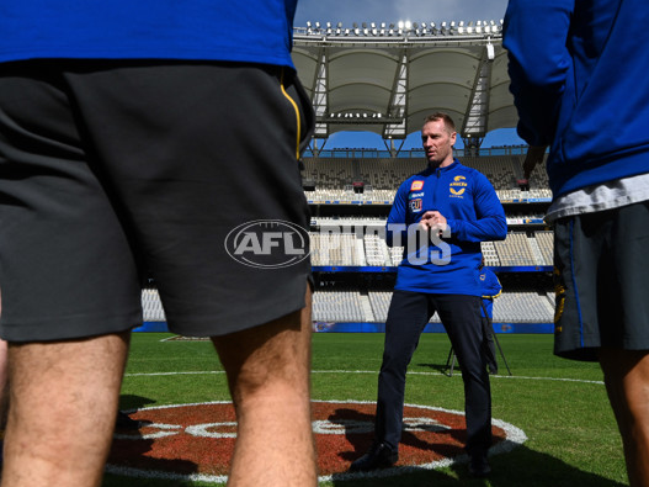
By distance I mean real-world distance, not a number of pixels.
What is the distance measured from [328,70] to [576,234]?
102ft

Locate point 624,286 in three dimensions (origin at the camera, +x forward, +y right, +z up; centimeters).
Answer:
(141, 81, -12)

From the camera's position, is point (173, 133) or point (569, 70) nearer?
point (173, 133)

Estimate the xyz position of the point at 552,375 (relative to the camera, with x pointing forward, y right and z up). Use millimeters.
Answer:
(8017, 3476, -2010)

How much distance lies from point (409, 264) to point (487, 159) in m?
41.3

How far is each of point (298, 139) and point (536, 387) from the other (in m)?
6.27

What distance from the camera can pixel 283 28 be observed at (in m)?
1.16

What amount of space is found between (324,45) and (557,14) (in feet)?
93.5

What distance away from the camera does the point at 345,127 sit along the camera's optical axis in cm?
3836

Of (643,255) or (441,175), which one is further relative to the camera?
(441,175)

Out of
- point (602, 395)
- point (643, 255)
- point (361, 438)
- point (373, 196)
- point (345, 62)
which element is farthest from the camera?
point (373, 196)

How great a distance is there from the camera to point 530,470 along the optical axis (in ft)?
9.81

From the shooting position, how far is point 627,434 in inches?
56.0

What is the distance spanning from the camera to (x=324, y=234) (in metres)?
38.5

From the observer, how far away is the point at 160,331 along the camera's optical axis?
1201 inches

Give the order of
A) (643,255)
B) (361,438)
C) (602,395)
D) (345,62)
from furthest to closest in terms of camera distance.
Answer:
(345,62) → (602,395) → (361,438) → (643,255)

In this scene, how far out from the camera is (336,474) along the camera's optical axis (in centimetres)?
290

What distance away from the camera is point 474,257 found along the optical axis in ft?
12.1

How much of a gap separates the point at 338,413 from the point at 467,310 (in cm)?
181

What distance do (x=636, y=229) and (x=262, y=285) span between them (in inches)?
40.7

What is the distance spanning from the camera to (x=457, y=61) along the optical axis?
30303 mm

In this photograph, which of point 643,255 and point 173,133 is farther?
point 643,255

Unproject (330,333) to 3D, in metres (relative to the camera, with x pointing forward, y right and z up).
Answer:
(29.11, 0.34, -4.92)
